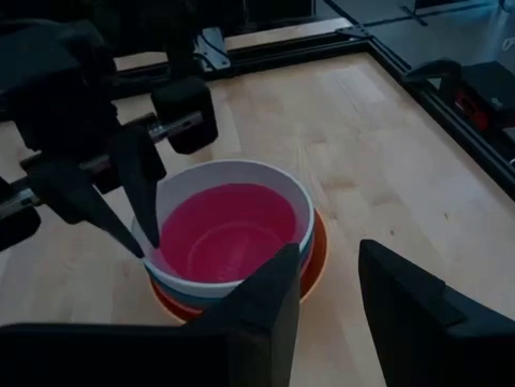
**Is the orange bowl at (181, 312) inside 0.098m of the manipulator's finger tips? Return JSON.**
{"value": false}

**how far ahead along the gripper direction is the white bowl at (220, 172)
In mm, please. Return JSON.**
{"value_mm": 226}

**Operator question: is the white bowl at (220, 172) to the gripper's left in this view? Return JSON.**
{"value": true}

